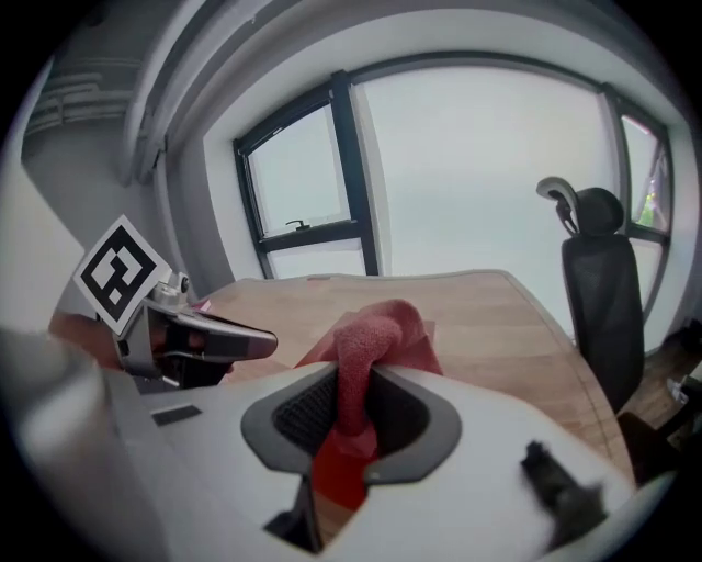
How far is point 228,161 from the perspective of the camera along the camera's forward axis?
931 millimetres

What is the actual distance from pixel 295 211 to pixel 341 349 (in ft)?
3.932

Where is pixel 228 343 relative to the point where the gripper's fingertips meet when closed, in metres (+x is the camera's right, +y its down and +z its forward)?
(-0.102, 0.003, 0.013)

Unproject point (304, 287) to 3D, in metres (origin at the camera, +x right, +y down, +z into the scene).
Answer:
(-0.187, 0.029, 0.619)

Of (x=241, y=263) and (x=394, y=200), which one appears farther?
(x=241, y=263)

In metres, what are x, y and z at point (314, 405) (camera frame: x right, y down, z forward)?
(-0.020, 0.064, 0.071)

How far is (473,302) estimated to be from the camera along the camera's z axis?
32.6 cm

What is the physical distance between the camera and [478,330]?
24.5cm

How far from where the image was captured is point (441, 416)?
4.5 cm

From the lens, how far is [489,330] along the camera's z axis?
0.236 m

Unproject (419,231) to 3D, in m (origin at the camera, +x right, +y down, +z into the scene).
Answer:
(0.366, -0.266, 0.857)

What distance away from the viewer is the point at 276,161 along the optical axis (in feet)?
3.193

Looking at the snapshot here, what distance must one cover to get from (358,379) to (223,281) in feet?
4.976

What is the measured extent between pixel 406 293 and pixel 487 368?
10.74 inches

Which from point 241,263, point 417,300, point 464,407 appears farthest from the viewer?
point 241,263

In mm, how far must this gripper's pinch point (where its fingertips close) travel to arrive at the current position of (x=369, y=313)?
35

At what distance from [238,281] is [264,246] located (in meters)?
0.422

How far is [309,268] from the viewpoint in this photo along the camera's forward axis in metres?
1.221

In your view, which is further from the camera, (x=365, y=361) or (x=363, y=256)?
(x=363, y=256)

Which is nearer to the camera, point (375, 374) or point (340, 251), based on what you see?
point (375, 374)

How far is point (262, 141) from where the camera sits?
895 mm

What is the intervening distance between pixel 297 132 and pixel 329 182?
1.401 feet

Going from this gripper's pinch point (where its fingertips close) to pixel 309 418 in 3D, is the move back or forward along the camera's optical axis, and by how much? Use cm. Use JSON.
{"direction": "back", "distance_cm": 3.9}

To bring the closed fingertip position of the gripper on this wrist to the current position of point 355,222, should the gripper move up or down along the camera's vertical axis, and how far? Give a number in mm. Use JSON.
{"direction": "up", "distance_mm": 368}

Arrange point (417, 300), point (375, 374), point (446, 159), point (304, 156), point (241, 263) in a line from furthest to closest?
point (241, 263)
point (304, 156)
point (446, 159)
point (417, 300)
point (375, 374)

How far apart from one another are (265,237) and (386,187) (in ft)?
3.263

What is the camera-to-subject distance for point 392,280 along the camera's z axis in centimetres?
52.9
